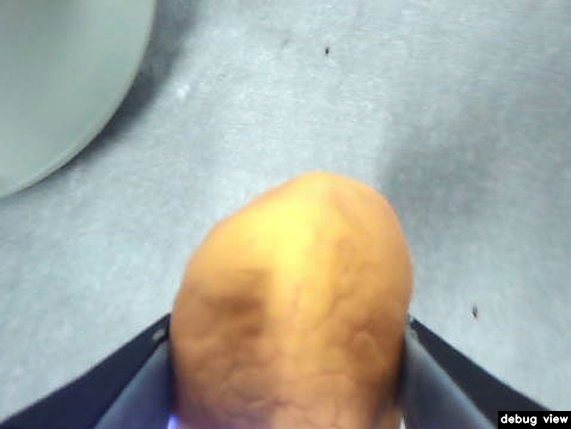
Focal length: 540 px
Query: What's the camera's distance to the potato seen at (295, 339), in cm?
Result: Approximately 9.5 centimetres.
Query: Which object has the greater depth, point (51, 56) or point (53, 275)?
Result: Point (53, 275) lies farther out.
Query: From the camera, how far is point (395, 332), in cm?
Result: It's roughly 11.2 centimetres from the lens.
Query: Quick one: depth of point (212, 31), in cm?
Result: The depth is 32.1 centimetres.
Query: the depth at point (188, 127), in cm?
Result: About 31.6 centimetres from the camera.
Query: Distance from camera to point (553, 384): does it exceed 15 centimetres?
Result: yes
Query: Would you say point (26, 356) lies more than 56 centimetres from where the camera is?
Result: no
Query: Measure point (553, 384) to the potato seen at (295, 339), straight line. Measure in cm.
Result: Looks like 23.1 centimetres.
